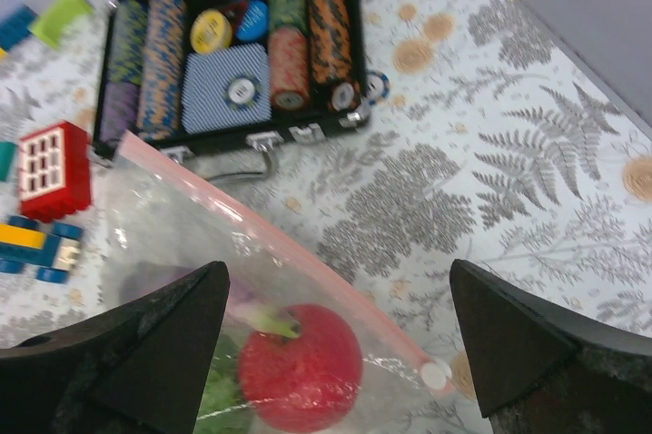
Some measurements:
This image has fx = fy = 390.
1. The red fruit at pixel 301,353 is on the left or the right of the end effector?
Left.
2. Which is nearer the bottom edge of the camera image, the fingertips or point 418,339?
Point 418,339.
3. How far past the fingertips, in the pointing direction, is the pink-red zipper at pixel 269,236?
7.2 centimeters.
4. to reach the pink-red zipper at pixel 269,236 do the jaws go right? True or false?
False.
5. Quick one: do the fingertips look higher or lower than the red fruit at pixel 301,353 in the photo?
Higher.
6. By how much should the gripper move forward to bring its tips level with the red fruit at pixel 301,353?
0.7 centimeters.
